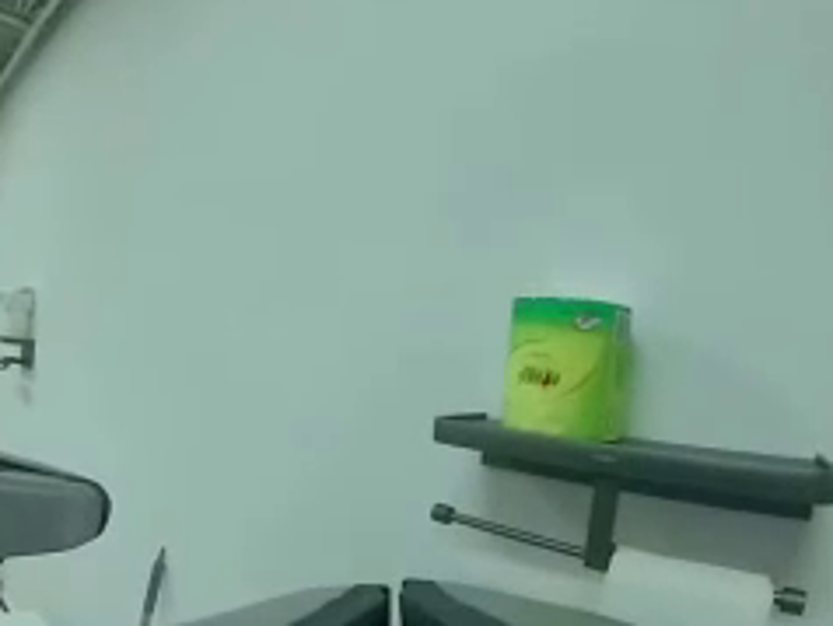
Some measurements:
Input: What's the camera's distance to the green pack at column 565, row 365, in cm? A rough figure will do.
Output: I'd estimate 36 centimetres.
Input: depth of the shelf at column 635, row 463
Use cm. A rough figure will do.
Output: Approximately 32 centimetres.
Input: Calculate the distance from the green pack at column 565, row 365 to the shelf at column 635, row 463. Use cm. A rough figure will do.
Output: Approximately 8 centimetres.
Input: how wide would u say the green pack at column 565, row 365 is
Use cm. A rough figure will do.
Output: The green pack at column 565, row 365: about 9 centimetres.
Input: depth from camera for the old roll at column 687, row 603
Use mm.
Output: I'd estimate 282 millimetres.
